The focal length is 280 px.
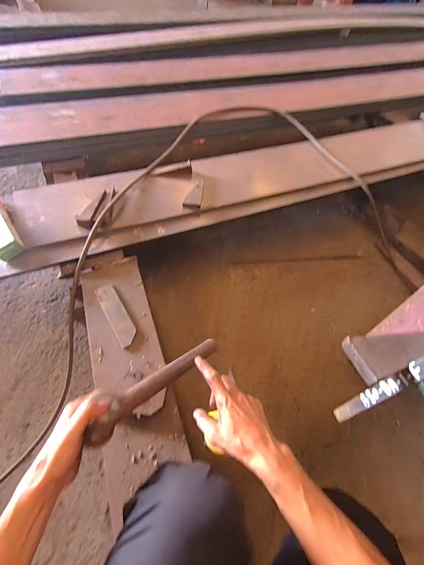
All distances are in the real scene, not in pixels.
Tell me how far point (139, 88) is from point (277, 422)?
2185 millimetres

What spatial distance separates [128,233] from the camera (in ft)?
3.506

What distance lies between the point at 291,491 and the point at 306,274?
52.52 inches

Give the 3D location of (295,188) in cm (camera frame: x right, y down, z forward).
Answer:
(40.9, -46.0, 136.2)

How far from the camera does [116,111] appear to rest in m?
1.628

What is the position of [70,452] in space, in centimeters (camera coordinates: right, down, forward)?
(-17.6, 21.1, 34.6)

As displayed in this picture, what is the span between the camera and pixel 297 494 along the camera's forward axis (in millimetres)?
354

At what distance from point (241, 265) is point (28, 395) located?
1140 mm

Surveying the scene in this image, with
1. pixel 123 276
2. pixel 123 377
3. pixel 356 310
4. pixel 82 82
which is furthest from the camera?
pixel 82 82

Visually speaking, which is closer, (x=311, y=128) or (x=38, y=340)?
(x=38, y=340)

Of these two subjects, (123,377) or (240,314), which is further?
(240,314)

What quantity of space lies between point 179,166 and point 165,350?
2.779ft

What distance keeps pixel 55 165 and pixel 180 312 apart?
90.7 cm

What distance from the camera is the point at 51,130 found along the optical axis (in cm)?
141.0

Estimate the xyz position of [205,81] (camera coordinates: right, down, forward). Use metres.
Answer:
(-0.050, -1.542, 2.139)

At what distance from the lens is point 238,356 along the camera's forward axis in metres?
1.273

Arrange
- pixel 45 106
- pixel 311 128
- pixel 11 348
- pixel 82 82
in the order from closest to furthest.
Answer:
pixel 11 348
pixel 45 106
pixel 82 82
pixel 311 128

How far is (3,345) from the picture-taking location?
118.5 cm

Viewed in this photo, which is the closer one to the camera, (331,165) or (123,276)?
(123,276)

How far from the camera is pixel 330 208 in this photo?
1.820m

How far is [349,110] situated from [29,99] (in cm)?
224.6

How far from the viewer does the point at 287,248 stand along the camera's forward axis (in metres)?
1.723

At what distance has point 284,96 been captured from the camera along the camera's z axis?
2.198m
